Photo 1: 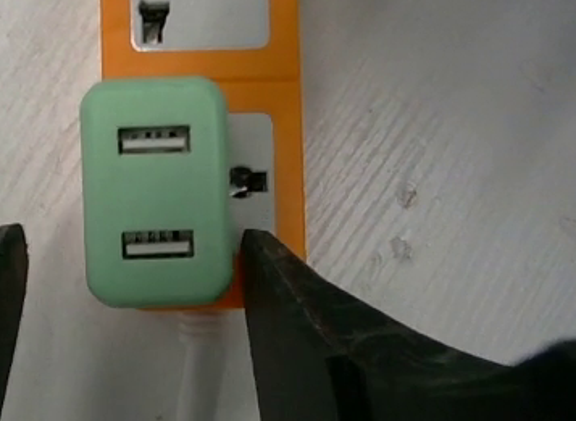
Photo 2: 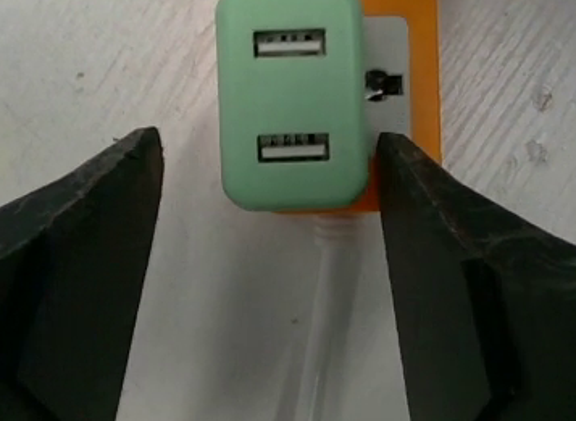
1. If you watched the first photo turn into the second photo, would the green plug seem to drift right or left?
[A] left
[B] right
[B]
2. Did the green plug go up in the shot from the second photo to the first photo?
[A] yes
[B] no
[B]
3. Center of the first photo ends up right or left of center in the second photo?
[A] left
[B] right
[B]
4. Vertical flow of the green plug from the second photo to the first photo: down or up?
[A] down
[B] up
[A]
